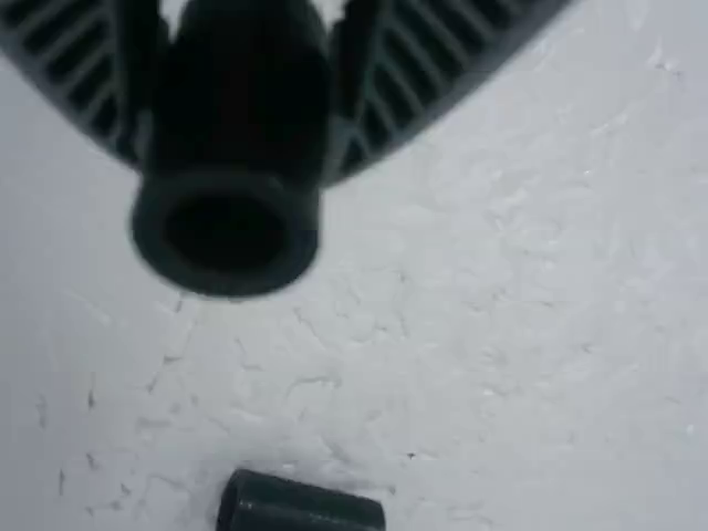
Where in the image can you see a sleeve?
[227, 228]

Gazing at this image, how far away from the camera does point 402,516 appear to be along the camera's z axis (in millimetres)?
206
